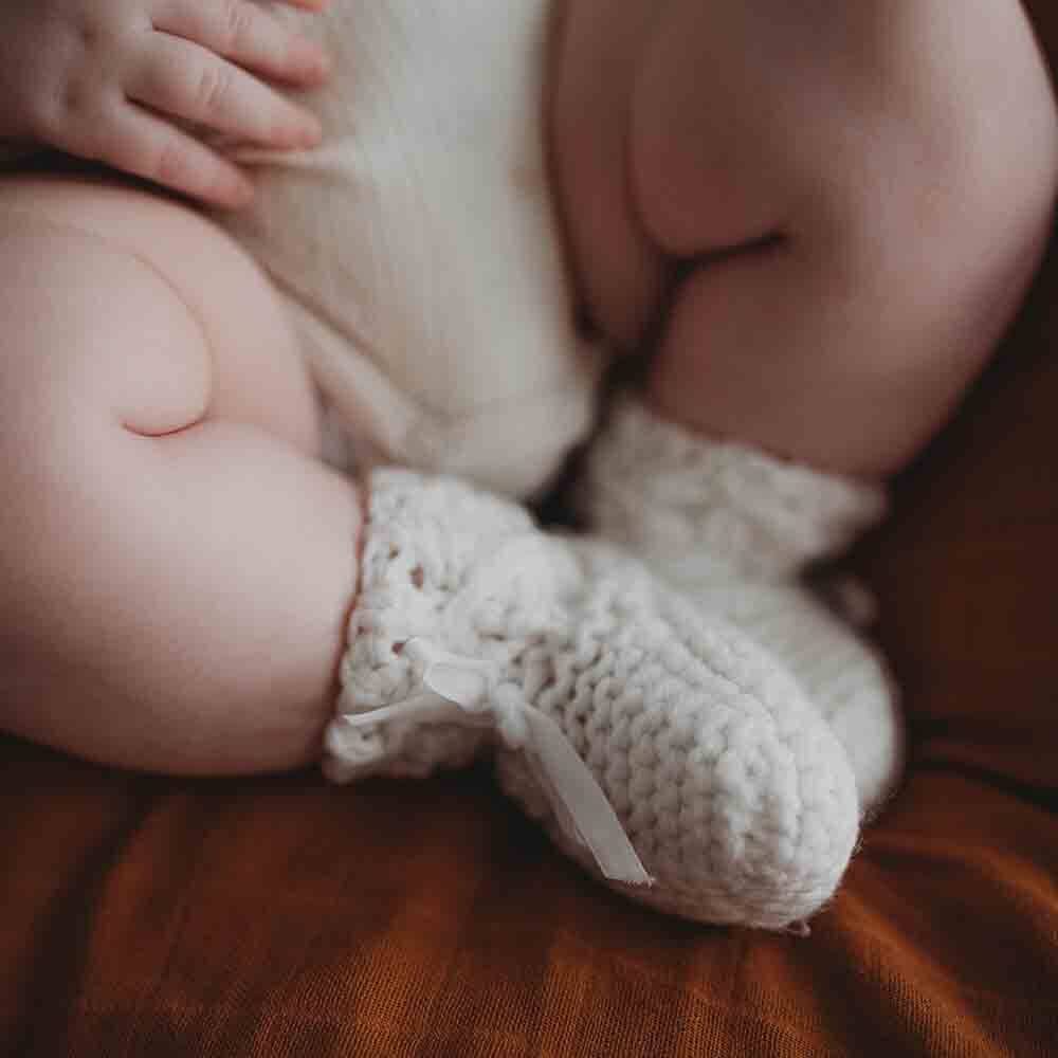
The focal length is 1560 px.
Question: What's the spatial distance between the ribbon bow near (525, 734) and the bootie cuff near (715, 502)? Use metres. Answer in JSON.
Answer: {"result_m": 0.071}

Question: What's the spatial distance between the spot at pixel (388, 413) and the cream wool bootie near (591, 708)? Use metres. Answer in JSON.
Answer: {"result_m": 0.073}

Question: What's the spatial distance between the spot at pixel (372, 284) and the spot at pixel (194, 524)? Use metres. Answer in JSON.
Answer: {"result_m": 0.062}

Question: How far from the camera would you say the bootie cuff near (715, 502) is? Use metres. Answer in JSON.
Answer: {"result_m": 0.313}

Question: i need the depth for the cream wool bootie near (591, 708)
Use metres. Answer in JSON.
Answer: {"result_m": 0.270}

Question: Is the ribbon bow nearer than 0.6 meters to the camera or not? Answer in JSON.
Answer: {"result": true}

